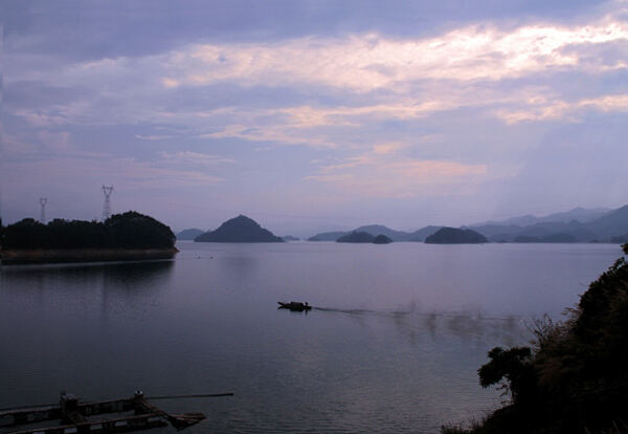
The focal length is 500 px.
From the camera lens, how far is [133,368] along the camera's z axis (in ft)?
91.7

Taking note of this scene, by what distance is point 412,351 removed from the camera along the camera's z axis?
33.0 metres

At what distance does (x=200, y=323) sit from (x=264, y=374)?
17.9 meters

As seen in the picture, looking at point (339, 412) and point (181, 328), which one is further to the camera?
point (181, 328)

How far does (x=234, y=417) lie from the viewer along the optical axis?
20875 mm

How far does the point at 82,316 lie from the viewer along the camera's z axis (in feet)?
151

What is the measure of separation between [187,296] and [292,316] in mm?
19935

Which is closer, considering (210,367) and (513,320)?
(210,367)

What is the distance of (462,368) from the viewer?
28.8m

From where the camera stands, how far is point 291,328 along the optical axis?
41406mm

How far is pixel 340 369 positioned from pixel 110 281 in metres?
58.6

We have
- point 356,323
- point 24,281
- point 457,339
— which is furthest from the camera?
point 24,281

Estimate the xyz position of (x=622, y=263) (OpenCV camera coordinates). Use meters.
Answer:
(10.22, 1.54, 16.45)

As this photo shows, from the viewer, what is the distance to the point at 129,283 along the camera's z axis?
74812 mm

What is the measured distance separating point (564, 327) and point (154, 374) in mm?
20376

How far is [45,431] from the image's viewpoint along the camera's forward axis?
57.9 ft

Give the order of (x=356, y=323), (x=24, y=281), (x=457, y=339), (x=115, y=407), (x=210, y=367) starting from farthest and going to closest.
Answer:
(x=24, y=281) → (x=356, y=323) → (x=457, y=339) → (x=210, y=367) → (x=115, y=407)

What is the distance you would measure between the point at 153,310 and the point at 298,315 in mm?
14732

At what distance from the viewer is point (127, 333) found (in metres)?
38.1

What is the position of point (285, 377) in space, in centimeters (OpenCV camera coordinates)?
(-153, 854, 2638)

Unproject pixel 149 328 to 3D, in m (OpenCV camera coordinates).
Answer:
(-13.37, 9.04, 40.25)

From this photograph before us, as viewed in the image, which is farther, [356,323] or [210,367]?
[356,323]

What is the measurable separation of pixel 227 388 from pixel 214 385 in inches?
35.4
